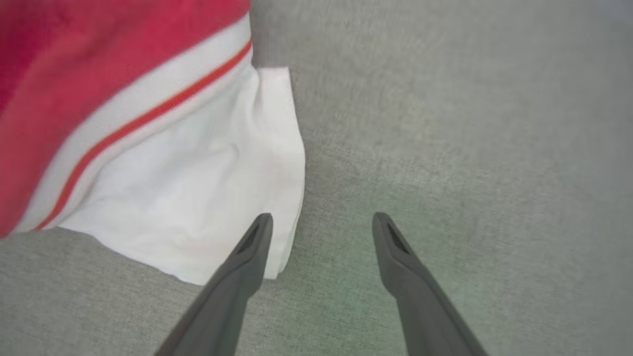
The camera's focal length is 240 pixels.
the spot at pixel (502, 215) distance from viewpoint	16.3 centimetres
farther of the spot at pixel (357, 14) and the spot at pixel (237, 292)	the spot at pixel (357, 14)
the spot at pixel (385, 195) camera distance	15.2 centimetres
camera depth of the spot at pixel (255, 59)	15.0 centimetres
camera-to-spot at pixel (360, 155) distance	15.1 centimetres
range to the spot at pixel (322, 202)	14.5 centimetres
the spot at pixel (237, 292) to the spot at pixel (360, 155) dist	10.5 centimetres
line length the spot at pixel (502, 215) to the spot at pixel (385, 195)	8.6 centimetres
